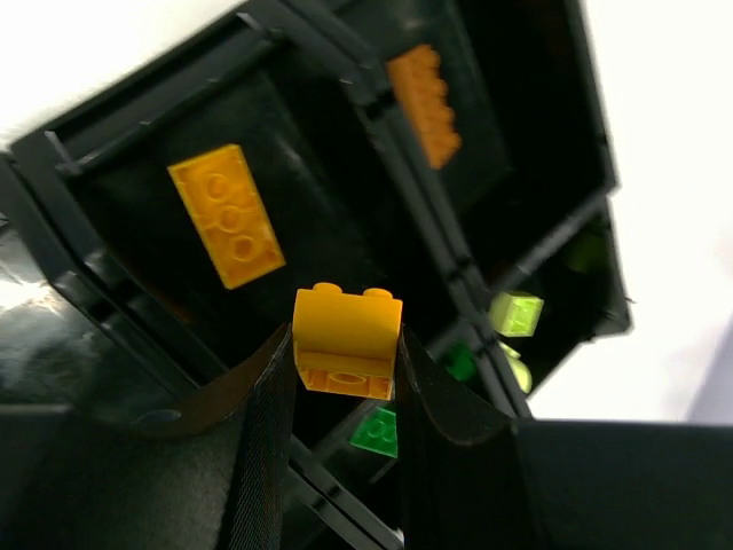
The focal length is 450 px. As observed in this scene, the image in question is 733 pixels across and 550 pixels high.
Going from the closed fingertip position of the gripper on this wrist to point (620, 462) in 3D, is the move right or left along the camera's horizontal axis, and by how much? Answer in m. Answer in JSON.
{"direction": "right", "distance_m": 0.024}

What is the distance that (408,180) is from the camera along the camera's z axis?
0.19 meters

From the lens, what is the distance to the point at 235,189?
0.21 meters

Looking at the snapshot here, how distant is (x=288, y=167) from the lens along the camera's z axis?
243mm

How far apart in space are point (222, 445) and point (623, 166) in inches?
17.12

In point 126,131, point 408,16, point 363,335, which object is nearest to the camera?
point 363,335

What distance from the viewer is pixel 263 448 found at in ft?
0.31

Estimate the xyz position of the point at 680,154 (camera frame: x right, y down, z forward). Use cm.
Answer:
(31.2, -12.2, 43.7)

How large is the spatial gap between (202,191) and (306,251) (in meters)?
0.08

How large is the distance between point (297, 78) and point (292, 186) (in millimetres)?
64

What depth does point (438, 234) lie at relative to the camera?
0.21 m

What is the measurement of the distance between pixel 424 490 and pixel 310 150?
0.662 feet

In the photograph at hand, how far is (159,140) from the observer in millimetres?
208

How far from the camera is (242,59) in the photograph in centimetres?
17.9

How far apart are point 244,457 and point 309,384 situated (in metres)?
0.07

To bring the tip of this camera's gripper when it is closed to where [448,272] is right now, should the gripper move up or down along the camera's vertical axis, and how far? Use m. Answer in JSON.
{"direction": "up", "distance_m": 0.020}

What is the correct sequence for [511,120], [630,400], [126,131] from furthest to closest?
[630,400], [511,120], [126,131]

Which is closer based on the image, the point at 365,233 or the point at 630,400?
the point at 365,233

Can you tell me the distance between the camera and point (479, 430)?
6.8 cm

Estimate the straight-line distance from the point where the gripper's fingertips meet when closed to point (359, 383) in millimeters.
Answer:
18

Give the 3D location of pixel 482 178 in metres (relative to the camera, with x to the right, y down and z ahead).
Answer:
(0.082, -0.069, 0.312)

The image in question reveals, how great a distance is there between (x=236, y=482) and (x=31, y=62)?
197 millimetres

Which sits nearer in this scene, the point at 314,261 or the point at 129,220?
the point at 129,220

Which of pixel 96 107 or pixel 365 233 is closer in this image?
pixel 96 107

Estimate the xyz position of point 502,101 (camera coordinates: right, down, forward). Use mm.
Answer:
(87, -112, 284)

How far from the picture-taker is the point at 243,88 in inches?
8.60

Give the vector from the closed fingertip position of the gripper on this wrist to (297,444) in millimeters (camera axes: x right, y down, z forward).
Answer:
(-26, 60, 59)
